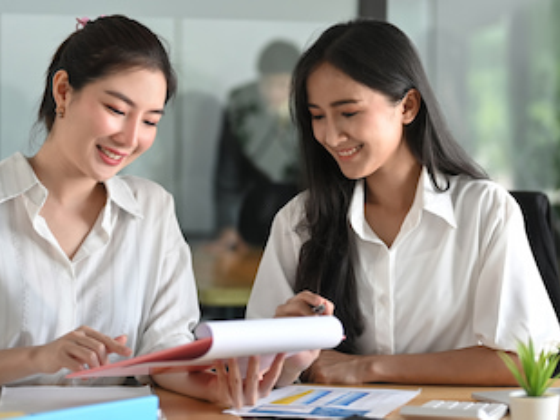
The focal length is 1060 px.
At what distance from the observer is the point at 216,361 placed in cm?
148

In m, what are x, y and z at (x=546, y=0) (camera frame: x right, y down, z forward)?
(0.90, -0.71, 3.56)

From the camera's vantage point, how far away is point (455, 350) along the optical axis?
1849 millimetres

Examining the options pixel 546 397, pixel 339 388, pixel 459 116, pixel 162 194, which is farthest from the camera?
pixel 459 116

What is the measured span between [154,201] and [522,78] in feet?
6.42

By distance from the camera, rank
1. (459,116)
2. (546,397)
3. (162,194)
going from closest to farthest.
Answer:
(546,397), (162,194), (459,116)

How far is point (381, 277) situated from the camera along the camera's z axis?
2.00 metres

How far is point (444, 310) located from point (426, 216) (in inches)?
7.2

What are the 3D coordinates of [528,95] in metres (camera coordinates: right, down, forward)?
(0.84, -0.39, 3.57)

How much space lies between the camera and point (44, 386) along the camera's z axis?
1.69 metres

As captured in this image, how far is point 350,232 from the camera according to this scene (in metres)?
2.05

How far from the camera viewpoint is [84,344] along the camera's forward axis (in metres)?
1.52

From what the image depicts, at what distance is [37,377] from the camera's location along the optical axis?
176cm

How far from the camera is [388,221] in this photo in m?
2.07

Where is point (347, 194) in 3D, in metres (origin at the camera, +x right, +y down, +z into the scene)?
(0.13, -0.03, 2.11)

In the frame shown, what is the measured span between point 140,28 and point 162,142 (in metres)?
1.48

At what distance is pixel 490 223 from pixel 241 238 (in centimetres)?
149

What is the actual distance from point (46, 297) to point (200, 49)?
164cm

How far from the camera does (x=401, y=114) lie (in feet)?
6.69

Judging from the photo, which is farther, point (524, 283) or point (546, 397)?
point (524, 283)

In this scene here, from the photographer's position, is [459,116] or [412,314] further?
[459,116]

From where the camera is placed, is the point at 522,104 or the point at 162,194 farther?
the point at 522,104

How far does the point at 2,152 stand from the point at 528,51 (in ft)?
5.71
